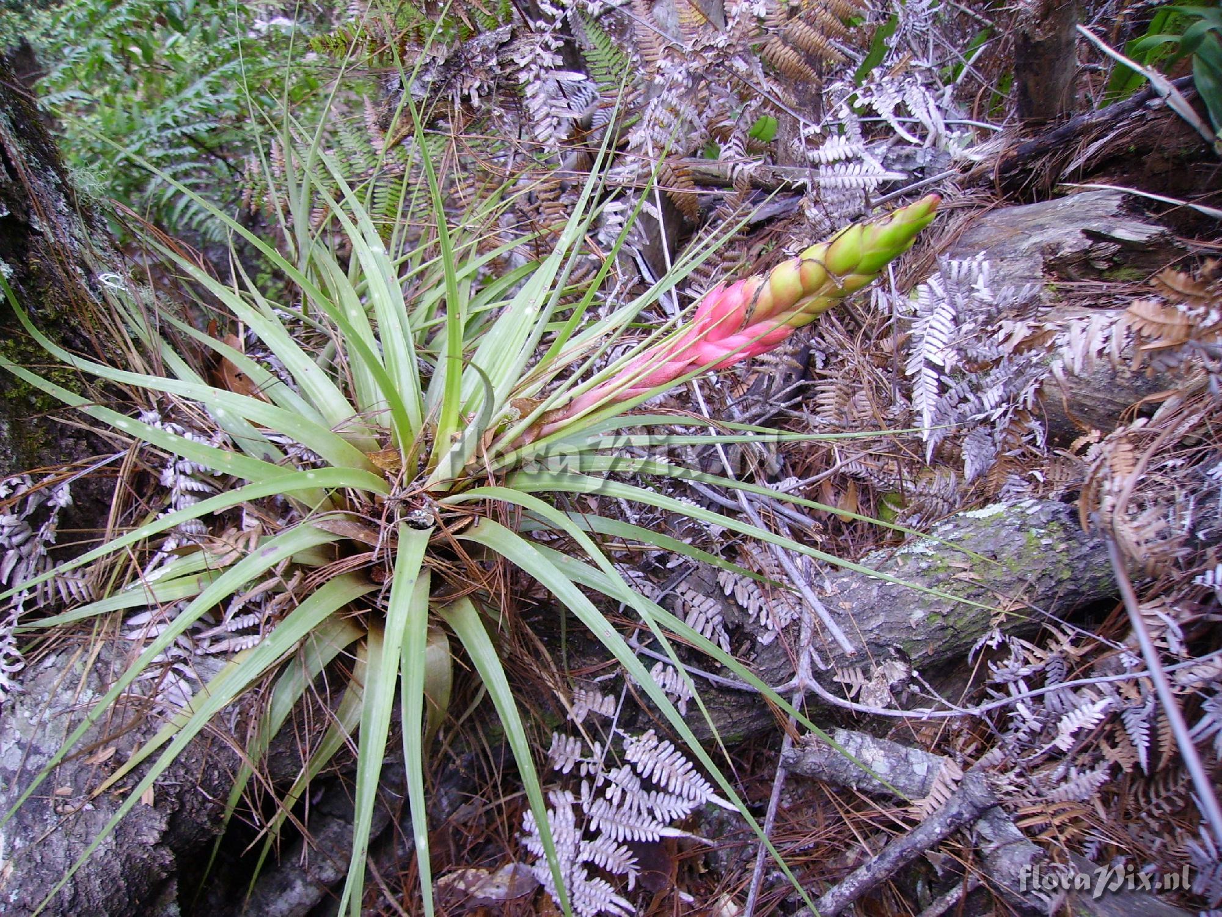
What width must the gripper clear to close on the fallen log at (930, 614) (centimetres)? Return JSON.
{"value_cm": 11.9}
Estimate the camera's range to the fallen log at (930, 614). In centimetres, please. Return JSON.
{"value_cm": 76.1}
